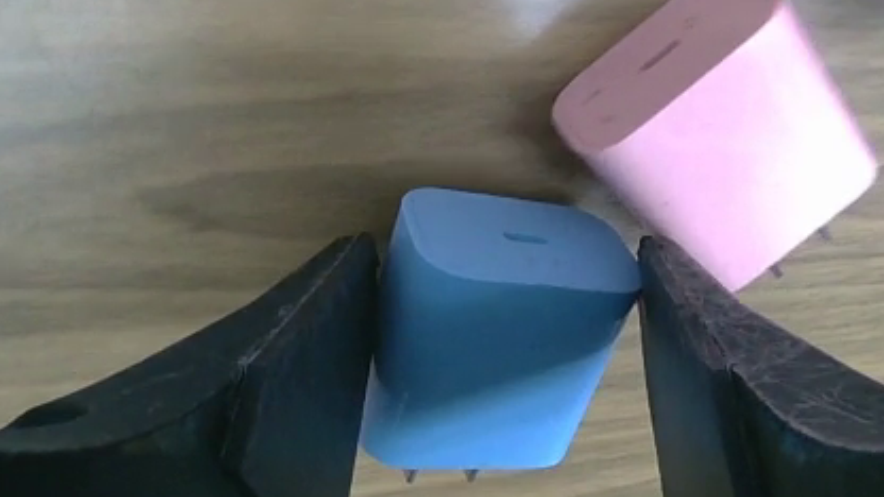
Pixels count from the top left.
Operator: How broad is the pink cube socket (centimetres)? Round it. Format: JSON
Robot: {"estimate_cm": 4}
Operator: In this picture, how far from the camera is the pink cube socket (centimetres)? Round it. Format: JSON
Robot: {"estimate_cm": 14}
